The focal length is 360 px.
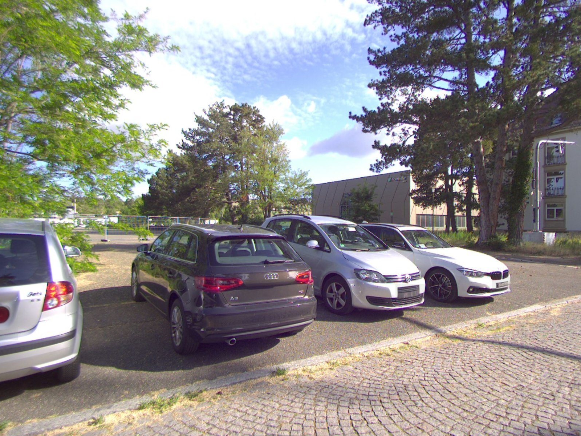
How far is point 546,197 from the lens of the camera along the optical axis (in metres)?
41.7

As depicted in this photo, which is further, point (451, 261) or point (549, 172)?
point (549, 172)

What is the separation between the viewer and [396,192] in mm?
60500

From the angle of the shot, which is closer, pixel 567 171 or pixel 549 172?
pixel 567 171

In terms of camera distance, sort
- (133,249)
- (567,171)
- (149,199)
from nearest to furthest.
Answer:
(133,249)
(567,171)
(149,199)

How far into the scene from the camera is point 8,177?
667cm

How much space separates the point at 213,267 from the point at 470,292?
17.2 ft

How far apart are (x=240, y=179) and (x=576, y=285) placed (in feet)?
128

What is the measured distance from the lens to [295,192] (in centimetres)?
4485

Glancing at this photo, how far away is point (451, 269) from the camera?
694 centimetres

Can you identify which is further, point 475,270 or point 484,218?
point 484,218

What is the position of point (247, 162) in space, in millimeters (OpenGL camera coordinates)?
(-5310, 6539, -44279)

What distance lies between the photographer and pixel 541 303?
729 centimetres

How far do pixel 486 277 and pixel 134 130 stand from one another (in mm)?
8267

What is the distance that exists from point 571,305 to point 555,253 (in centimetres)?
1158

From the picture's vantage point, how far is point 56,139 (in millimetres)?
7792

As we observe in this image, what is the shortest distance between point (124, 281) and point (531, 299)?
8.62 meters

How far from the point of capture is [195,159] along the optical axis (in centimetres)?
4905

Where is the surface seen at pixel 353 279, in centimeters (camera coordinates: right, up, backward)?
(101, -95, -578)

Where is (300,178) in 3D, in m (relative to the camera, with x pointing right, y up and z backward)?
(1.23, 4.86, -46.39)

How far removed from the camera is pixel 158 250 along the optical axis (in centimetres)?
572

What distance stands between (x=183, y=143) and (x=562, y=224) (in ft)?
157

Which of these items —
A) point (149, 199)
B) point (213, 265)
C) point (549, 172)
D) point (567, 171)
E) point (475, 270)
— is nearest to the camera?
point (213, 265)
